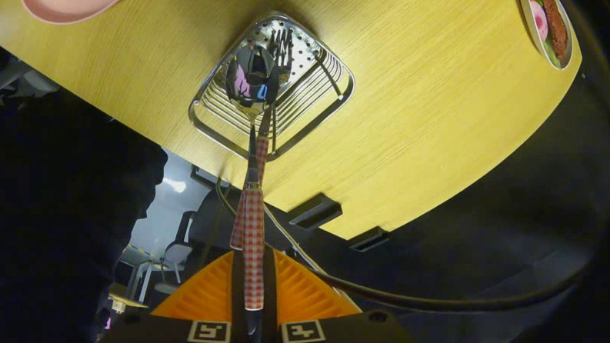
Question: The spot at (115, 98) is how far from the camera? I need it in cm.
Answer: 22.2 centimeters

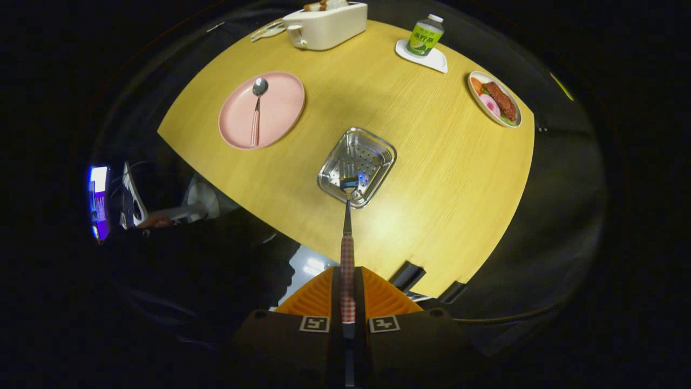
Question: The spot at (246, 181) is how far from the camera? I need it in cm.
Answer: 31.8 centimeters

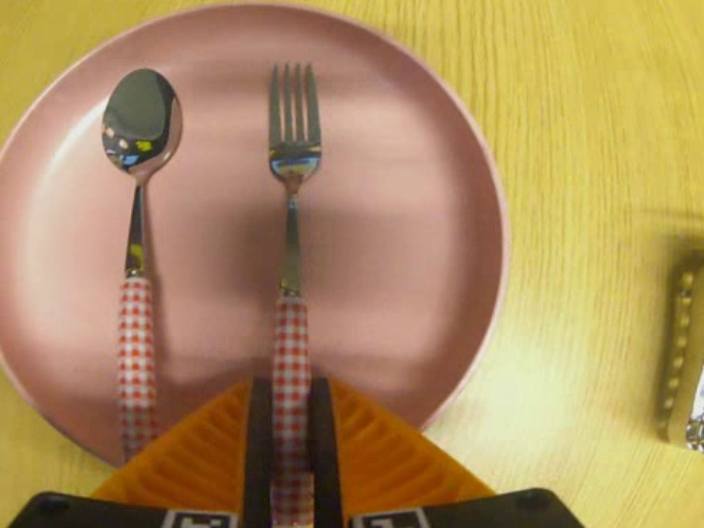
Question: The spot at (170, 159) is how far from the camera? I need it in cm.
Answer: 18.3 centimeters

